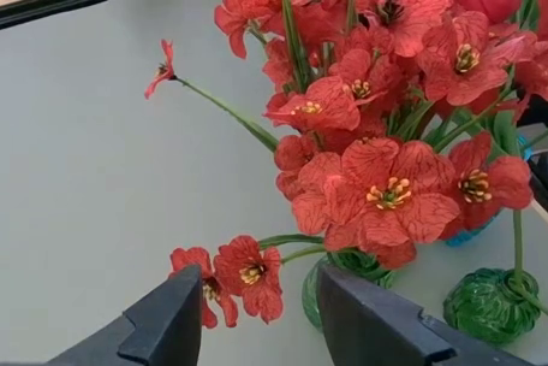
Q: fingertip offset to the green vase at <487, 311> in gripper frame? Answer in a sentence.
It needs 21.2 centimetres right, 12.8 centimetres down and 18.6 centimetres forward.
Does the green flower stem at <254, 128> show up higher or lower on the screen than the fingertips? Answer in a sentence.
In the picture, the green flower stem at <254, 128> appears higher than the fingertips.
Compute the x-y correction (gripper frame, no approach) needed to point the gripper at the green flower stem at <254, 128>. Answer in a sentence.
The sideways and vertical offset from the gripper's axis to the green flower stem at <254, 128> is 0.7 centimetres right and 2.8 centimetres up.
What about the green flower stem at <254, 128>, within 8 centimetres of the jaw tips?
No
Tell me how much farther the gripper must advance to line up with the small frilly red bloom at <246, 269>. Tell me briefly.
2.6 centimetres in the pointing direction.
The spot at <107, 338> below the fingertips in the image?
Yes.
